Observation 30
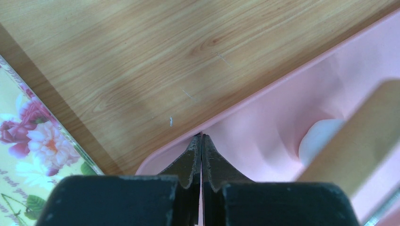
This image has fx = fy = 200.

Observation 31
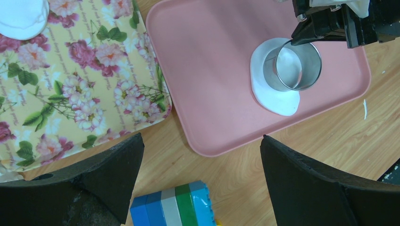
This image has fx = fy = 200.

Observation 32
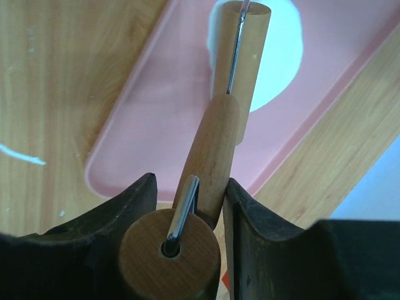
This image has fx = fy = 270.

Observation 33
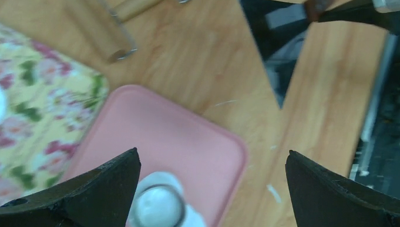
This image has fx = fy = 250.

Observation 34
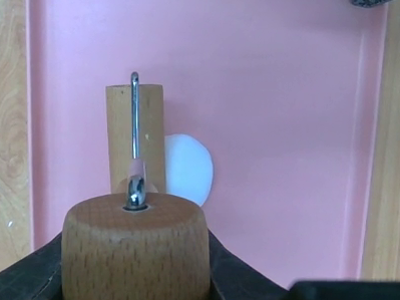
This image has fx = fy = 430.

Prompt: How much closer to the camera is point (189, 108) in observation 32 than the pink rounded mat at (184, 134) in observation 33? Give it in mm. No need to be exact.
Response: 159

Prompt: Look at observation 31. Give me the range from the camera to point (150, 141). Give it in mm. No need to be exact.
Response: 281

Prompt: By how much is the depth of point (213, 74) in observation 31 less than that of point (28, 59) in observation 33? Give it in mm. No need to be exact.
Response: 76

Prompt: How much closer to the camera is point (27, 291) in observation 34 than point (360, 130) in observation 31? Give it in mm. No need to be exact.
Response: 259

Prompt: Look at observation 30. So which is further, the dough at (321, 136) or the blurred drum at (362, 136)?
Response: dough

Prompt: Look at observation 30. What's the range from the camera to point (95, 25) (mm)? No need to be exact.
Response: 122

